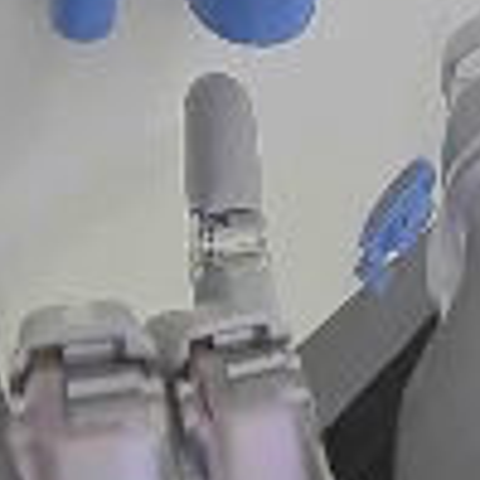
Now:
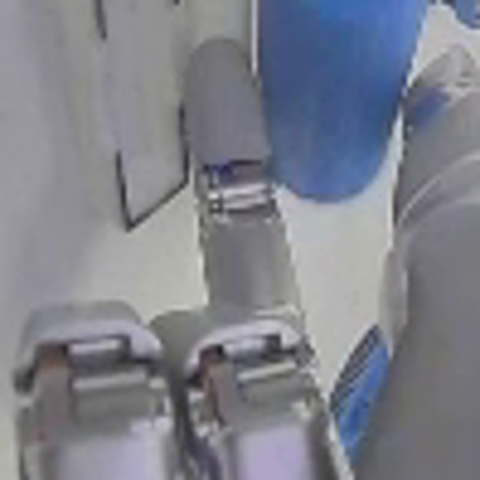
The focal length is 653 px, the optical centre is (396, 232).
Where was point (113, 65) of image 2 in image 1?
out of view
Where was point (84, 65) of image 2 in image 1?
out of view
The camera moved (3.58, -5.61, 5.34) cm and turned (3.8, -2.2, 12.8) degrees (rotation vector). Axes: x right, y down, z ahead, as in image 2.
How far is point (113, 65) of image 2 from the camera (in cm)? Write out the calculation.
In image 1: out of view, so can't triangulate
Depth ≈ 12.2 cm
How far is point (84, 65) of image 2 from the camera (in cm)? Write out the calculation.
In image 1: out of view, so can't triangulate
Depth ≈ 11.6 cm
